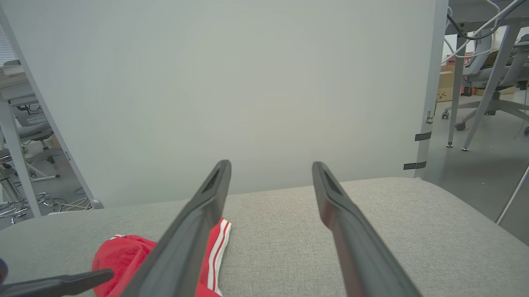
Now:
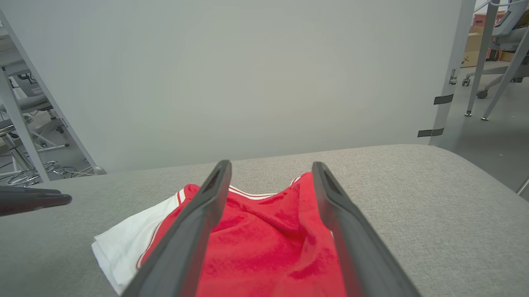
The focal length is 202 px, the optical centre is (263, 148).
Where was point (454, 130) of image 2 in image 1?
[438, 161]
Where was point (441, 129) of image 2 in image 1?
[424, 162]
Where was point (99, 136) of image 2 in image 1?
[101, 169]
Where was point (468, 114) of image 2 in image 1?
[449, 146]
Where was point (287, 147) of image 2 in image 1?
[284, 180]
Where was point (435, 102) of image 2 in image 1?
[416, 139]
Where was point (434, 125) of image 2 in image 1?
[417, 158]
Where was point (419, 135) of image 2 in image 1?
[404, 168]
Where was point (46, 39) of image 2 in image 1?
[61, 79]
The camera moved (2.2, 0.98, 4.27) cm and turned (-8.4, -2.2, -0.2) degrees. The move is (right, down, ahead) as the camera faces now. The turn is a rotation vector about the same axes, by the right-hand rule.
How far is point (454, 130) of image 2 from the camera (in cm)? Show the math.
Same point in image 1: (438, 161)
Lens distortion: too large to triangulate
Depth: about 108.9 cm
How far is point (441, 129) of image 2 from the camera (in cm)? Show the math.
Same point in image 1: (424, 162)
Lens distortion: small
Without the rotation = (424, 162) rotated by (8.4, 2.2, 0.2) degrees = (437, 133)
Disparity in x = 437 - 441 = -4 px, too small to triangulate
Depth: about 53.3 cm
